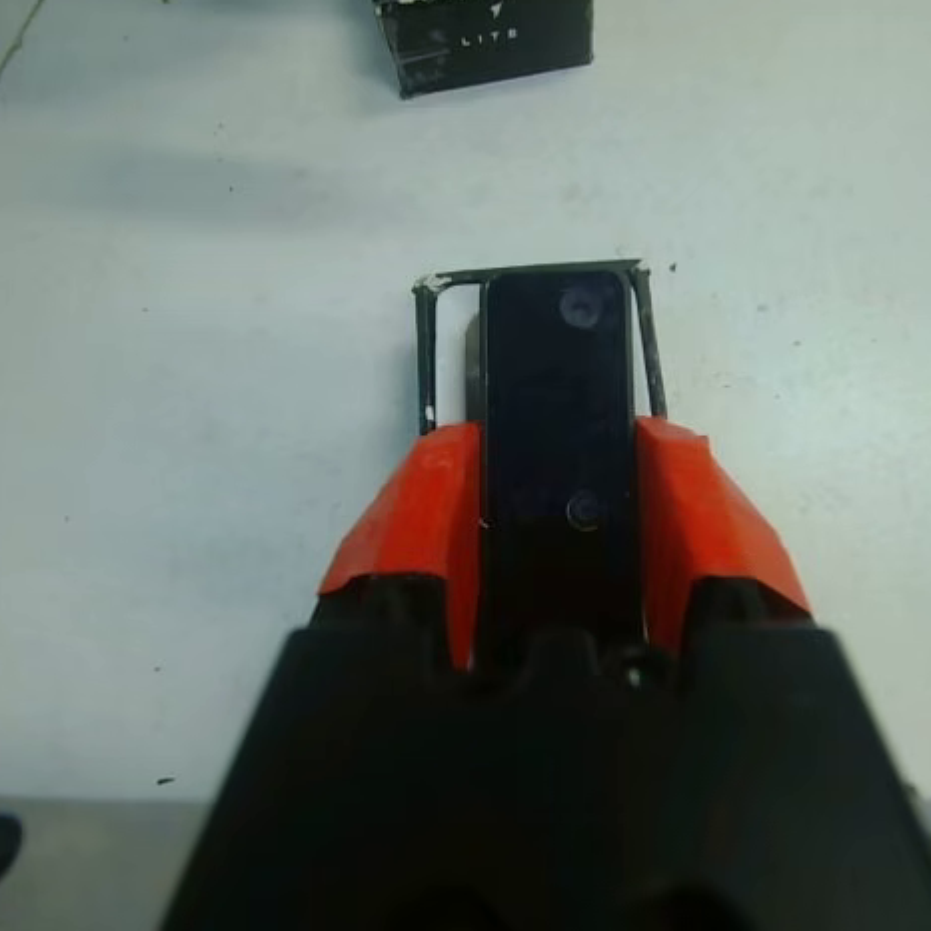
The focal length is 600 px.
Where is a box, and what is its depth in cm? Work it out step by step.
Pixel: (460, 30)
Edges: (384, 34), (590, 34)
Size in the image = 590 − 384 = 206 px
Actual size ≈ 5.2 cm
Distance = focal length × actual size ÷ size in the image = 600 × 5.2 ÷ 206 = 15.1 cm
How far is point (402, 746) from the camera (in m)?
0.051
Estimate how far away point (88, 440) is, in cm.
14.3
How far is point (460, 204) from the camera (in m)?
0.152
